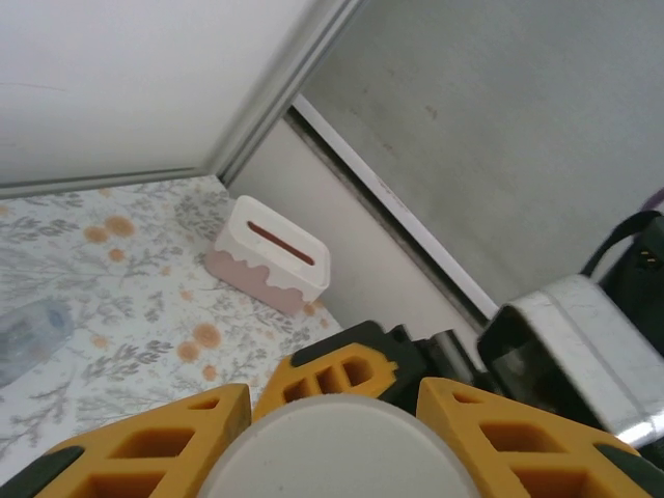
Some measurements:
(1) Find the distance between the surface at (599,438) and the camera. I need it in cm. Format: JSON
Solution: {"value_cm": 6.4}
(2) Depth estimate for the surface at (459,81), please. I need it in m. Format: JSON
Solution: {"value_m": 0.681}
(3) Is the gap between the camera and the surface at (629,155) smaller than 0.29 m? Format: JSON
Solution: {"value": false}
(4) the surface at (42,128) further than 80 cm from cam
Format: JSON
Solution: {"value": false}
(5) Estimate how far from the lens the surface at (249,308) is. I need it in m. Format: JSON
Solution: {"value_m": 0.643}
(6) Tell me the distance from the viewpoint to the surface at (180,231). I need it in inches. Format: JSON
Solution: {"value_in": 25.7}
